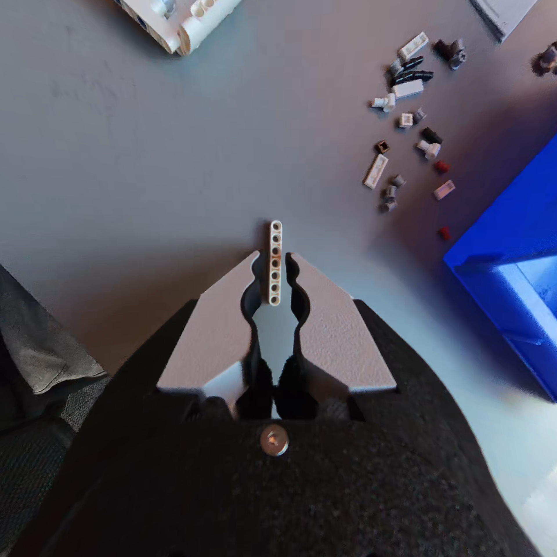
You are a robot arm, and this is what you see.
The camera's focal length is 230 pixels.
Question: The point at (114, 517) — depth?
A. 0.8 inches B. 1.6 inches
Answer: B

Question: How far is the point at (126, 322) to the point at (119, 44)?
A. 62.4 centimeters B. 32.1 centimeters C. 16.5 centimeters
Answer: C

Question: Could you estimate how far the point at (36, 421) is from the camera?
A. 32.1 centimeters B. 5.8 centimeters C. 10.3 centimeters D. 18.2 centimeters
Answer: D

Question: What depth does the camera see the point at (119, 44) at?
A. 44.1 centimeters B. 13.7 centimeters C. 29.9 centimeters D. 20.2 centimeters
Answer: B

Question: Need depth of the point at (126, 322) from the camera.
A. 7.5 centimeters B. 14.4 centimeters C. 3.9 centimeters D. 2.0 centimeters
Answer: B

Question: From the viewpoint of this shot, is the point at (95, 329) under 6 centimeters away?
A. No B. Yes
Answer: A

